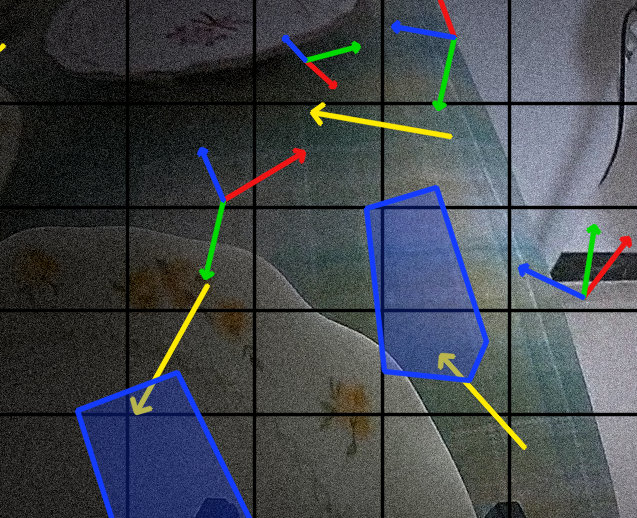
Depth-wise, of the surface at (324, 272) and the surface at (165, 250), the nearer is the surface at (165, 250).
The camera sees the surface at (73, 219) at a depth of 22.2 centimeters.
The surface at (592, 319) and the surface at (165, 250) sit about 107.2 centimeters from each other.
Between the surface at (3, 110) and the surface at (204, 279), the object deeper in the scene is the surface at (3, 110).
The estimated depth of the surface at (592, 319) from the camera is 103.3 centimeters.
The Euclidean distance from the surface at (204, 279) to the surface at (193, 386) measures 2.6 centimeters.
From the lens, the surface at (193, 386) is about 13.4 centimeters away.
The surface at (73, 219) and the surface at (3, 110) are 6.9 centimeters apart.
